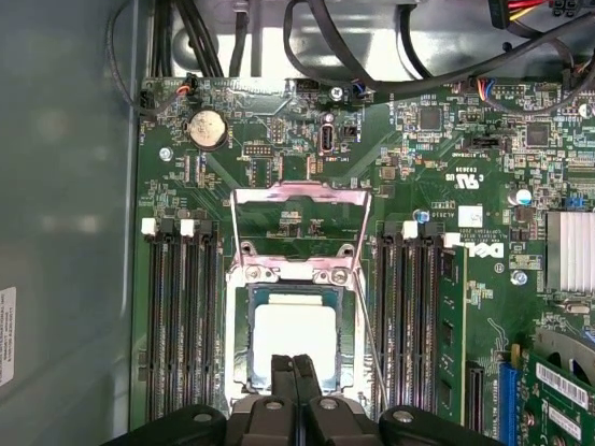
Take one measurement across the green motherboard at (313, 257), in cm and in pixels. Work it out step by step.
True size ≈ 22.6 cm
Edges: (134, 250), (545, 267)
Size in the image = √((545 - 134)² + (267 - 250)²) = 411 px
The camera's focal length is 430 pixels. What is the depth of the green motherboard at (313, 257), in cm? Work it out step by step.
Distance from the camera = focal length × true size / size in the image = 430 × 22.6 / 411 = 23.6 cm
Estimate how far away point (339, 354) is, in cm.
22.8
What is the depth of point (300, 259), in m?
0.231
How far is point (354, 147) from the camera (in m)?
0.236
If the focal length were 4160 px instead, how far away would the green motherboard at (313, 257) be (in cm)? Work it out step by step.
Distance from the camera = focal length × true size / size in the image = 4160 × 22.6 / 411 = 228.7 cm
